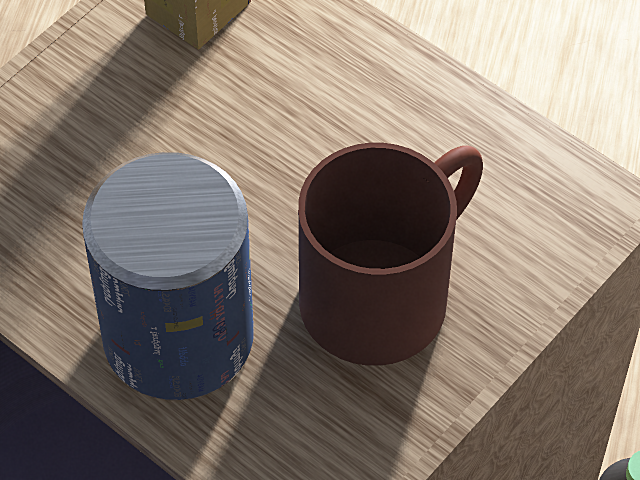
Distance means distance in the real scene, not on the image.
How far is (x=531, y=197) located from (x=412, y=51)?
112 millimetres

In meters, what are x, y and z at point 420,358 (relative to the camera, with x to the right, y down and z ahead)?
(0.049, 0.058, 0.966)

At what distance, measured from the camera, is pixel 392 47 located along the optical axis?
3.514 ft

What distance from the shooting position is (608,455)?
5.313 ft

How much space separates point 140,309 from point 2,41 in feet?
3.348

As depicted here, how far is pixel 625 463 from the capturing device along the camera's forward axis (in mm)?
1475

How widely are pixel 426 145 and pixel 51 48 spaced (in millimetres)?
212

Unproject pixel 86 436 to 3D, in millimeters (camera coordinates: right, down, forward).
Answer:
(-131, 110, 1103)

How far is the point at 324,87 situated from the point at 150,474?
23.5cm

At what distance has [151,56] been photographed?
3.501 feet

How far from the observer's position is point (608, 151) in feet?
5.859

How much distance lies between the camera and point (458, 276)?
992 mm

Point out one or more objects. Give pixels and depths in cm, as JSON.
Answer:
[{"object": "mug", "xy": [380, 230], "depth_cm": 99.1}]

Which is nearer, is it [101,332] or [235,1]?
[101,332]

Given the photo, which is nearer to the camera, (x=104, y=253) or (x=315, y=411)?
(x=104, y=253)

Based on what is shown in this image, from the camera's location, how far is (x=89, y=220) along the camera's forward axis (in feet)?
2.881

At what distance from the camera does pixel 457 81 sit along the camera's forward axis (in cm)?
105.9
